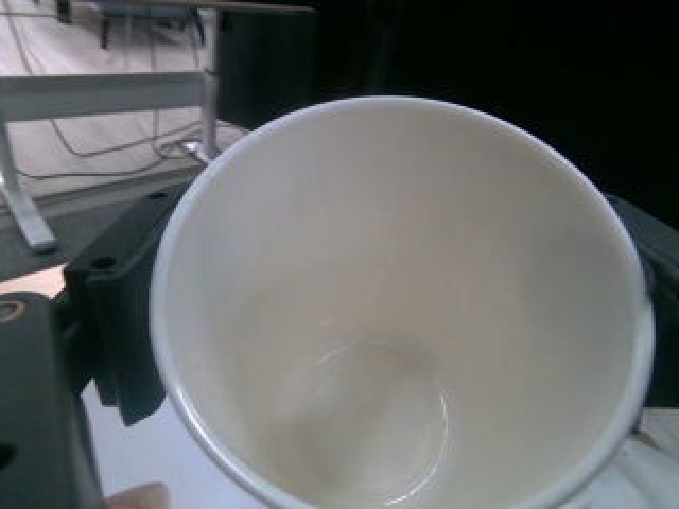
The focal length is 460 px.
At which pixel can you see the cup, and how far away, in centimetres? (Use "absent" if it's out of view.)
(395,308), 13.2cm
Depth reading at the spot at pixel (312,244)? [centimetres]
11.5
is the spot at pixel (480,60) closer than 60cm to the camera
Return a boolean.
False
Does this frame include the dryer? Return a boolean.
False
